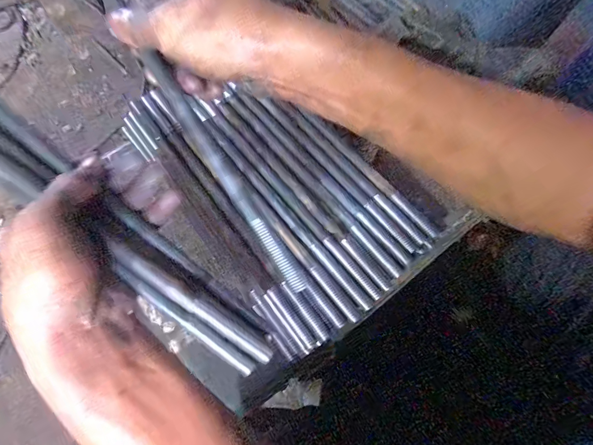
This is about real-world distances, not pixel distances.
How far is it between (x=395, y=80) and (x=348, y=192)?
13.4cm

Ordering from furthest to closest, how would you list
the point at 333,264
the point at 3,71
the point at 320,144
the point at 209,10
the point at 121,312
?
the point at 3,71, the point at 320,144, the point at 333,264, the point at 121,312, the point at 209,10

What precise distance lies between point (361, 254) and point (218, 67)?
18.7 cm

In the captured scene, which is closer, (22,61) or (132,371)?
(132,371)

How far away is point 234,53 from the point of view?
7.62 inches

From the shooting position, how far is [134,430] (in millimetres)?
190

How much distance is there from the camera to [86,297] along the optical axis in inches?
7.51

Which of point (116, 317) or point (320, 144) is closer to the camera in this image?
point (116, 317)

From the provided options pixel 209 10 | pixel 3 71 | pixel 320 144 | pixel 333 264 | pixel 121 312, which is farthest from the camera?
pixel 3 71

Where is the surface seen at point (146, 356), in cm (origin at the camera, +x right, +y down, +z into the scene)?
(-8.9, 8.0, 20.6)

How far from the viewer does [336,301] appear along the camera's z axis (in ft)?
0.944

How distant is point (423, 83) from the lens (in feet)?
0.652

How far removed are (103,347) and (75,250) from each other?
56 mm

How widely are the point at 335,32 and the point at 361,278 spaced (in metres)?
0.189

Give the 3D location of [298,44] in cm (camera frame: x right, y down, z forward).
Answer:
(0.1, -9.9, 19.2)

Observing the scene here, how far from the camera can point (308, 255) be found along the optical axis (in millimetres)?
301

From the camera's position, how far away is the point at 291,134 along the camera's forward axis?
0.346 m

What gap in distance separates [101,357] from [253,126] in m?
0.243

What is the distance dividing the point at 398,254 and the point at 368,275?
0.108 feet

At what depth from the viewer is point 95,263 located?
0.656ft

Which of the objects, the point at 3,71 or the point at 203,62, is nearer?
the point at 203,62

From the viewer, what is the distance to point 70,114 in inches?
33.91

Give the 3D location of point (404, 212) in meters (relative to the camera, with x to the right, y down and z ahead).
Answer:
(0.098, -0.009, 0.314)
